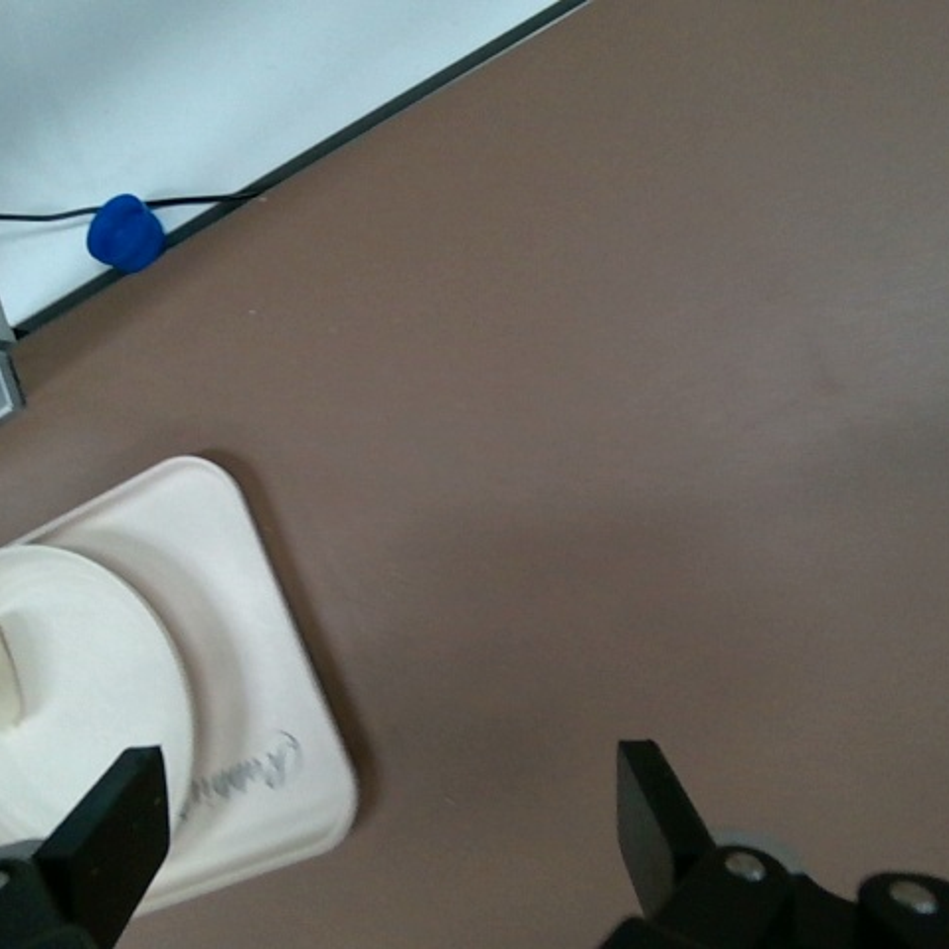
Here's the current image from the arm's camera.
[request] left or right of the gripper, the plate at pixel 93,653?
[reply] left
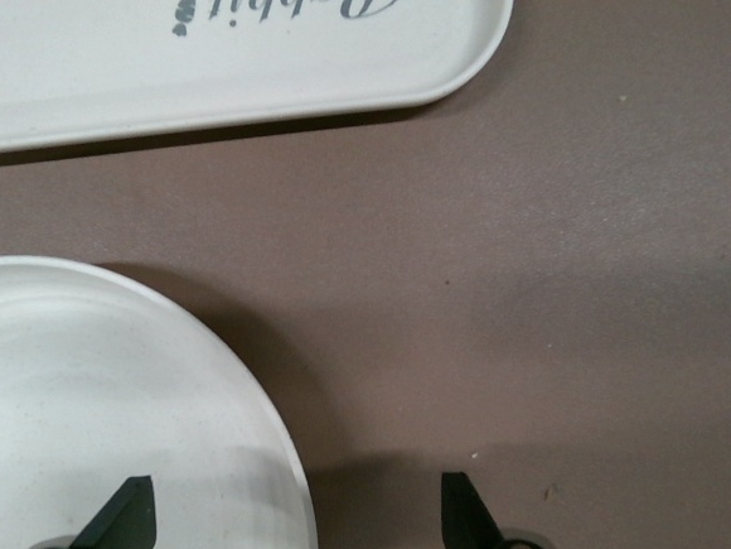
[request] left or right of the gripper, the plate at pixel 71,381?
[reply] left
